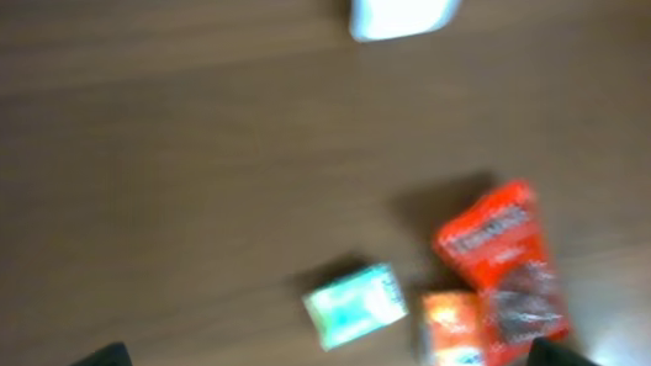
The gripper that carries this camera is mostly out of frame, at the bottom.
Input: For alignment with the snack bag at (453, 340), would you move the gripper left or right? Use a full sentence.
Output: To grasp the snack bag at (453, 340), the jaws have to slide right.
Input: From the camera, how far is the snack bag at (453, 340)? Use a full sentence.
Output: The distance between the lens and the snack bag at (453, 340) is 14.8 inches.
